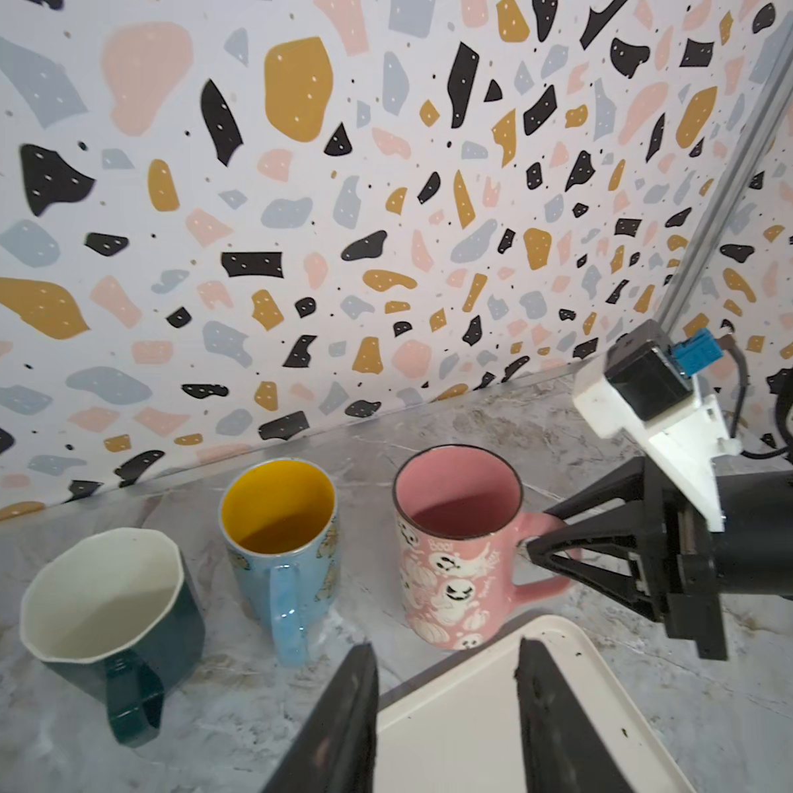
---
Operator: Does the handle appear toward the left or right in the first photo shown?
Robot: left
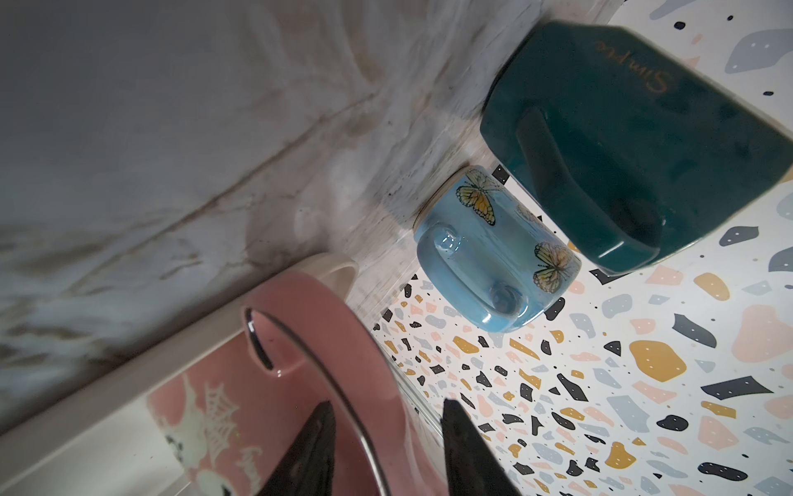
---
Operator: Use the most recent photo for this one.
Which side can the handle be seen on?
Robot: right
